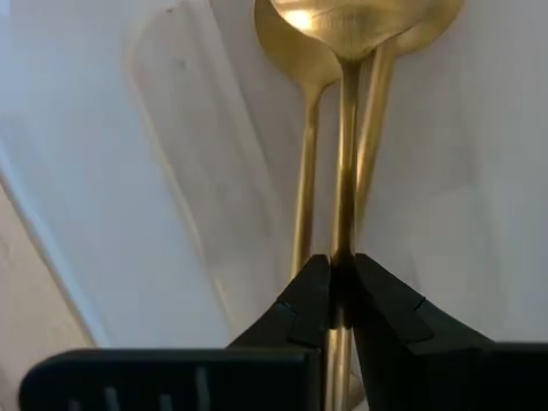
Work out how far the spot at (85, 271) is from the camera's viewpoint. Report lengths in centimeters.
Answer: about 14.4 cm
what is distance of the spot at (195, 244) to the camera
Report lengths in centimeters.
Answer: about 14.4 cm
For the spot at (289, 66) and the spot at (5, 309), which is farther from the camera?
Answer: the spot at (5, 309)
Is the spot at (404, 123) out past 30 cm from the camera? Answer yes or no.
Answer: no
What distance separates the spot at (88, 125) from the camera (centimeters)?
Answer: about 13.4 cm
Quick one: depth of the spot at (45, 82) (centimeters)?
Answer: about 13.1 cm
